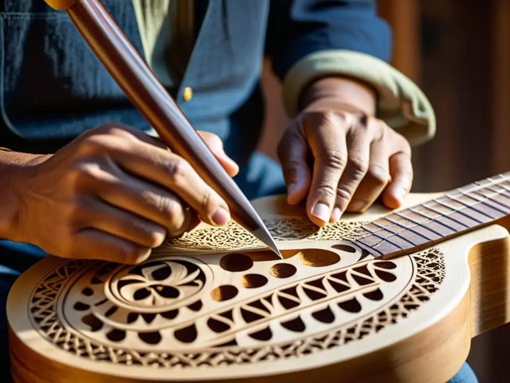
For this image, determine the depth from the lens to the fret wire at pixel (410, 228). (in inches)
roughly 22.9 in
